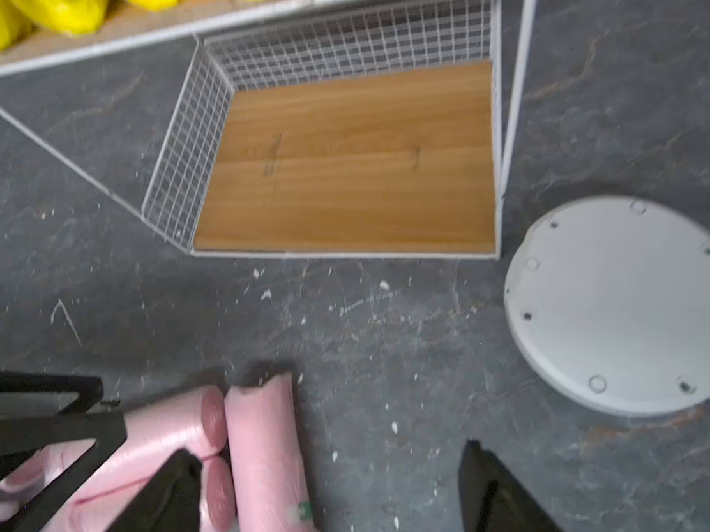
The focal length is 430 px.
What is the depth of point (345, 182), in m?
0.40
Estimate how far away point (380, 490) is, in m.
0.30
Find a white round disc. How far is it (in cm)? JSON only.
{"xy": [626, 290], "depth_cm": 25.7}
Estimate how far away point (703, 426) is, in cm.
26.3
